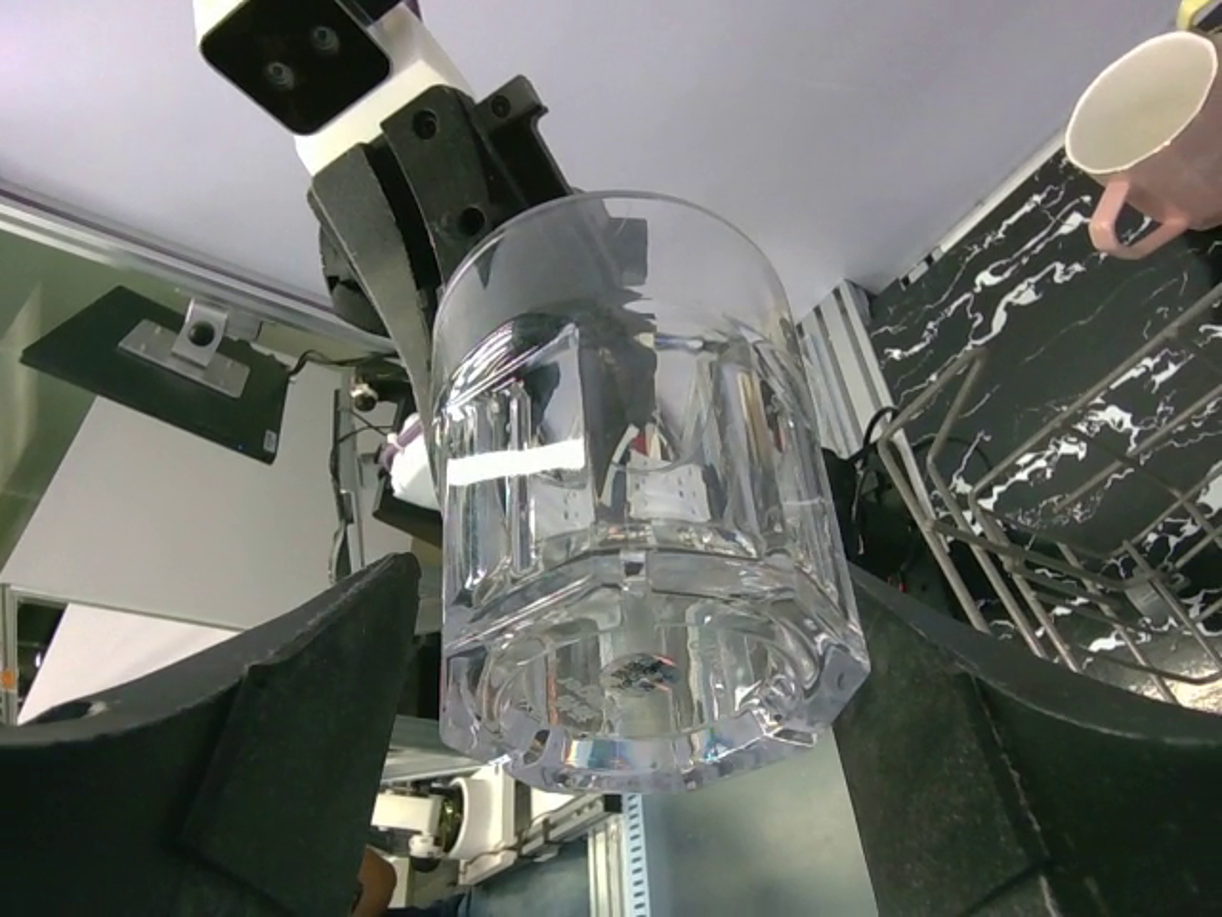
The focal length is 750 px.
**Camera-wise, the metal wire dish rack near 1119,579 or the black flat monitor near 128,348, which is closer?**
The metal wire dish rack

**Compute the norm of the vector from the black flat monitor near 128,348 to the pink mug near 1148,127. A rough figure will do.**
85 centimetres

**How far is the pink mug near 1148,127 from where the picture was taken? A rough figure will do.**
45 centimetres

